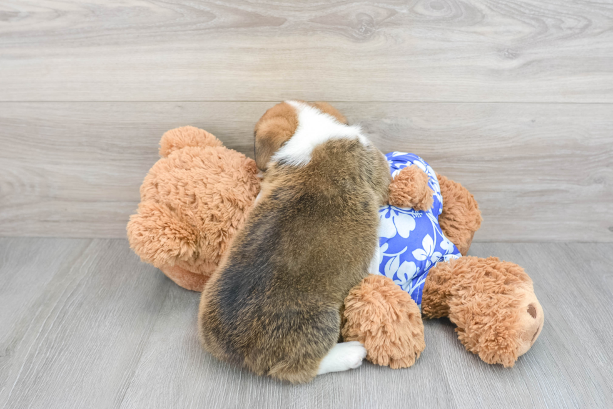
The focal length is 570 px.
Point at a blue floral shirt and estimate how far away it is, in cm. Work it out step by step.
Position in the image: (412, 234)
Endpoints: (412, 154), (420, 306)
Size in the image = sqrt((420 - 412)**2 + (306 - 154)**2) = 152 px
Real size ~ 14.0 cm
Depth = focal length * real size / size in the image = 570 * 14.0 / 152 = 52.5 cm
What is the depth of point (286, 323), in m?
0.447
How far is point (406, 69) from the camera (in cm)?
57.3
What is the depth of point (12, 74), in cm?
59.1
